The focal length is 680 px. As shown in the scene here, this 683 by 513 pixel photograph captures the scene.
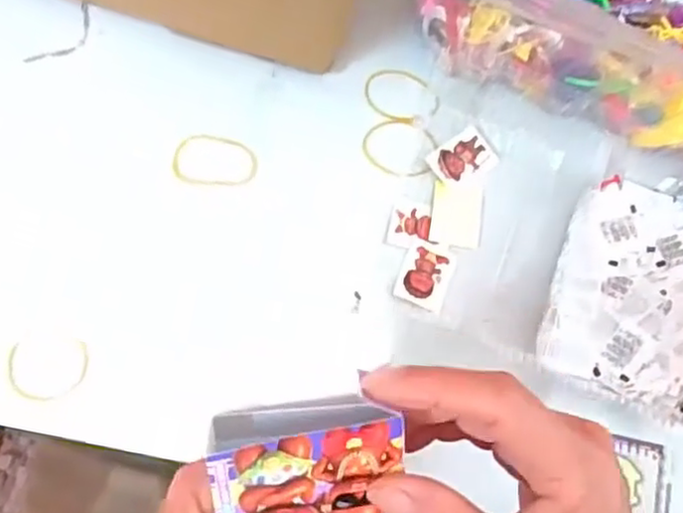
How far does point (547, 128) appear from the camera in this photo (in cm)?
44.1

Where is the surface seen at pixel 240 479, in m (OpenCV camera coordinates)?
(-0.033, 0.073, 0.222)

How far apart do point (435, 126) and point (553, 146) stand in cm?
7.8

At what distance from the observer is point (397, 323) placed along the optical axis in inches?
16.23

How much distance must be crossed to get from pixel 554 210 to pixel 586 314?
69mm

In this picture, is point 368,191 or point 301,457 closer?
point 301,457

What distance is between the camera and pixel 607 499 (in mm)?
222

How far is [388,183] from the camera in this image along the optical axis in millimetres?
429

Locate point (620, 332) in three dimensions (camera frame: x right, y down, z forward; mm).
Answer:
(169, 46, 413)

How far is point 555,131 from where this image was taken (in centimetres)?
44.1

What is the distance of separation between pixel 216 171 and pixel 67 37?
124 millimetres

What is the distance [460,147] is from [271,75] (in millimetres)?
129

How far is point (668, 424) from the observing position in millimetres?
400

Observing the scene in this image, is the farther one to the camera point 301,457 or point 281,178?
point 281,178

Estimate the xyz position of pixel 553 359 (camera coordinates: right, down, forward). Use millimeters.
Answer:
(128, 62, 413)

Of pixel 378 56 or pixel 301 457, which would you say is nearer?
pixel 301 457

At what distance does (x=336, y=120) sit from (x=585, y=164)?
0.534ft

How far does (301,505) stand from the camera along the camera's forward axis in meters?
0.23

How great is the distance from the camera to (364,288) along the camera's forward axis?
0.41 m

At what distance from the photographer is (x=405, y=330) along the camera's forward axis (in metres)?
0.41

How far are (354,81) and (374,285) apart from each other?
13.3 cm
